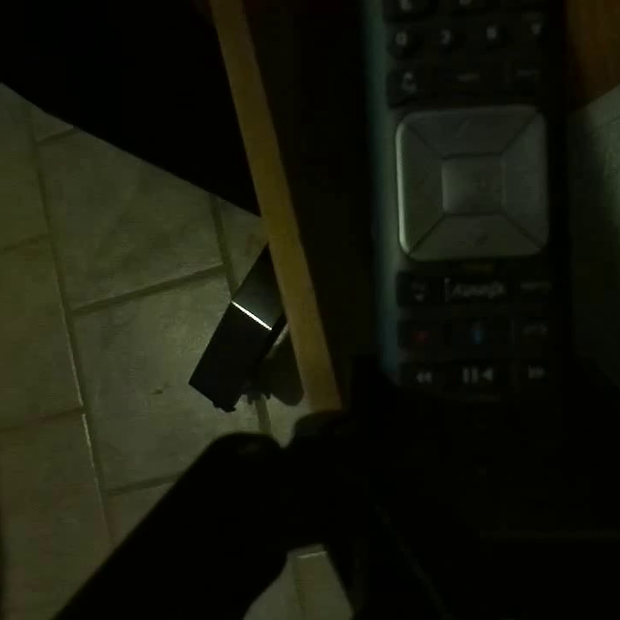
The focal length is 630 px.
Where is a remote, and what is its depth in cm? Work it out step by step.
Location: (464, 54)
Endpoints: (374, 201), (563, 197)
Apparent span = √((563 − 374)² + (201 − 197)²) = 189 px
Physical span ≈ 4.2 cm
Depth = focal length × physical span ÷ apparent span = 630 × 4.2 ÷ 189 = 14.0 cm
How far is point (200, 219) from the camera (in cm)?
101.5
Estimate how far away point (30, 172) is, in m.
1.114
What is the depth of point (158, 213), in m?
1.038
